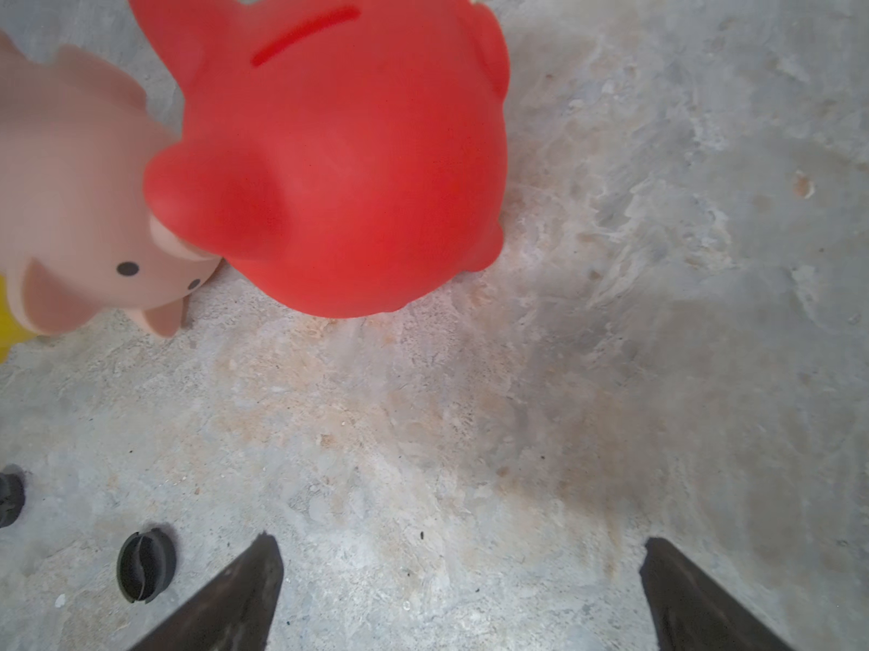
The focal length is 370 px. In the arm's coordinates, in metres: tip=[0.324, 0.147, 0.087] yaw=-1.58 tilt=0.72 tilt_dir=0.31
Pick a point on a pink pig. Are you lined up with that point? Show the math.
Pink pig: at (57, 136)
Where the gripper would land if lowered vertically: (505, 501)
Error right in the picture ≈ -0.154 m
Error up in the picture ≈ 0.132 m
Picture right, in the arm's axes = (cos(yaw), sin(yaw)) = (cos(-1.58), sin(-1.58)) = (-0.009, -1.000)
Picture up, in the arm's axes = (-sin(yaw), cos(yaw)) = (1.000, -0.009)
Move = error right · picture right + error up · picture up = -0.154 · (-0.009, -1.000) + 0.132 · (1.000, -0.009) = (0.133, 0.153) m
Target = tip + move = (0.324, 0.147) + (0.133, 0.153) = (0.457, 0.300) m
Length of the move = √(0.133² + 0.153²) = 0.203 m
Lined up (within 0.02 m)? 0.203 ≥ 0.02, so no
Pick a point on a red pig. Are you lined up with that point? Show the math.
Red pig: at (332, 172)
Where the gripper would land if lowered vertically: (505, 501)
Error right in the picture ≈ -0.031 m
Error up in the picture ≈ 0.094 m
Picture right, in the arm's axes = (cos(yaw), sin(yaw)) = (cos(-1.58), sin(-1.58)) = (-0.009, -1.000)
Picture up, in the arm's axes = (-sin(yaw), cos(yaw)) = (1.000, -0.009)
Move = error right · picture right + error up · picture up = -0.031 · (-0.009, -1.000) + 0.094 · (1.000, -0.009) = (0.094, 0.030) m
Target = tip + move = (0.324, 0.147) + (0.094, 0.030) = (0.418, 0.177) m
Length of the move = √(0.094² + 0.030²) = 0.099 m
Lined up (within 0.02 m)? 0.099 ≥ 0.02, so no
